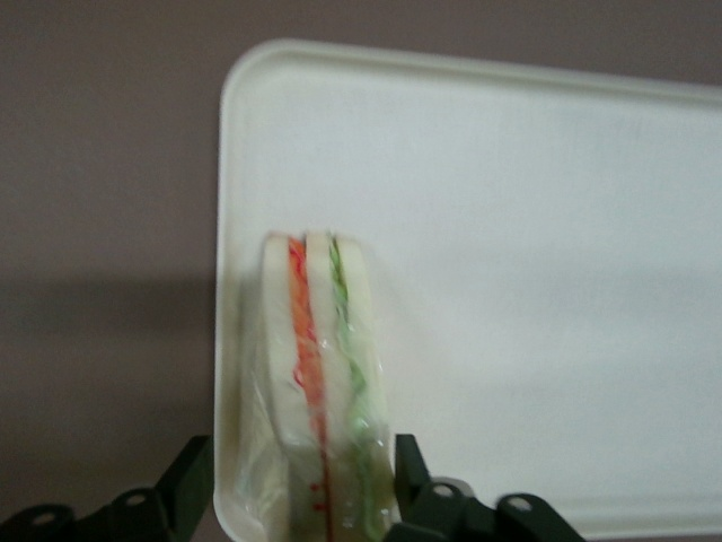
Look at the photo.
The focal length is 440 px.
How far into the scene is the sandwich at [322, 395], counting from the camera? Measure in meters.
~0.16 meters
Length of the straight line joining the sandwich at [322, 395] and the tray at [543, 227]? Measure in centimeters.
~16 centimeters
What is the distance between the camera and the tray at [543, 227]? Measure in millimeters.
~250 millimeters
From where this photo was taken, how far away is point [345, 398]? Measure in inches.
~6 inches
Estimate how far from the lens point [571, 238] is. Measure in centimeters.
~25 centimeters
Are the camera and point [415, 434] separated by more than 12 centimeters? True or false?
True
